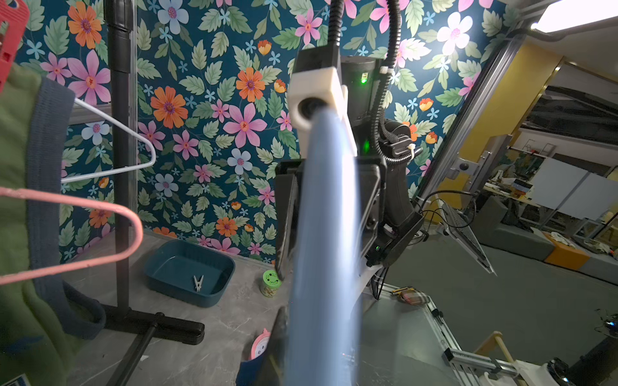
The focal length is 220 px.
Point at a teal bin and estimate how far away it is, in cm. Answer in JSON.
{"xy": [181, 259], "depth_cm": 75.3}
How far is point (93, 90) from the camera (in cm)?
57.1
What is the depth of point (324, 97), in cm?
13.0
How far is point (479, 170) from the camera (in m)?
0.62
